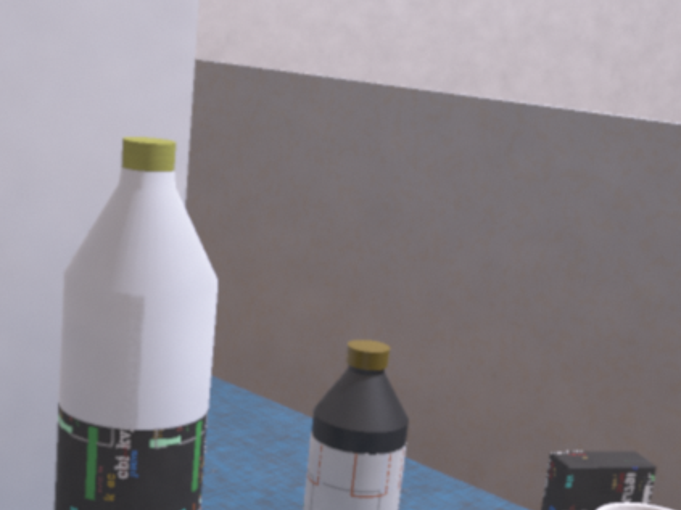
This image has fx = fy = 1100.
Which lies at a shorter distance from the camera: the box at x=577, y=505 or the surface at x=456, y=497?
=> box at x=577, y=505
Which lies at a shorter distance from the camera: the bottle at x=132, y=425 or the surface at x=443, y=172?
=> bottle at x=132, y=425
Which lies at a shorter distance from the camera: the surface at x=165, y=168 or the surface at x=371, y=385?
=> surface at x=165, y=168
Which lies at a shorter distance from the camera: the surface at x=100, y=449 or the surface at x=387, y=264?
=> surface at x=100, y=449
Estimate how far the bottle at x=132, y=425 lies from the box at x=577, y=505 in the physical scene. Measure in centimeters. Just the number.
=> 35.6
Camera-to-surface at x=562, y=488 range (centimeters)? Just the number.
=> 79.5
